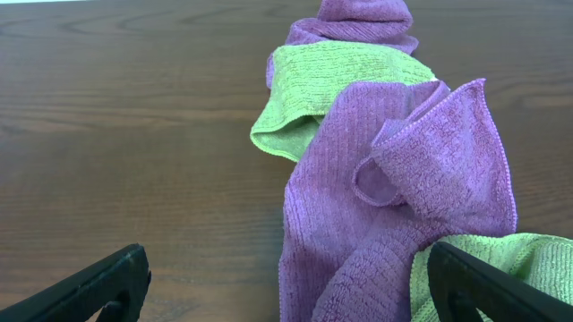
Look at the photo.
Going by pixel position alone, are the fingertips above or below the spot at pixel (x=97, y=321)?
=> Above
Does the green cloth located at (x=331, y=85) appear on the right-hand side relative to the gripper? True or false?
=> True
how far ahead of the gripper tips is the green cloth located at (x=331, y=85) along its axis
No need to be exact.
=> 18 cm
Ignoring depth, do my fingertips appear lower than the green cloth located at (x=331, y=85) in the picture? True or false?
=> True
